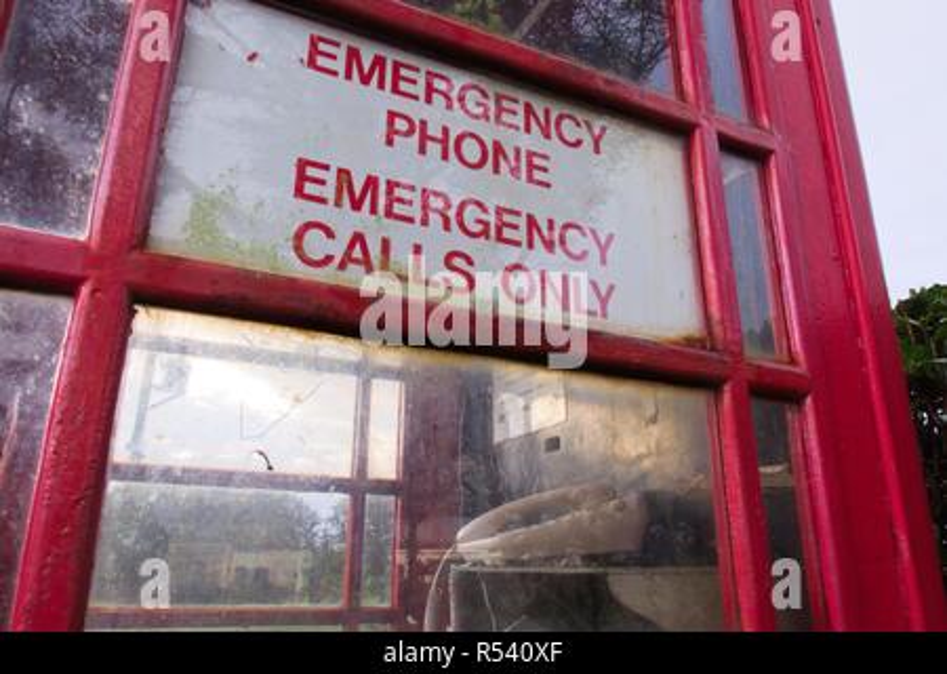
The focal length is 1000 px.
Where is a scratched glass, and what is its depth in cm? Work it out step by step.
Location: (436, 498)
Edge pixels: (114, 472), (708, 510)
Size in the image = √((708 − 114)² + (510 − 472)²) = 595 px
True size ≈ 40.0 cm
Depth = focal length × true size ÷ size in the image = 1000 × 40.0 ÷ 595 = 67.2 cm
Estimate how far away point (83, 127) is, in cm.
62.6
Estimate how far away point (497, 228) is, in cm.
72.9
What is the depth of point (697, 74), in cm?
85.8
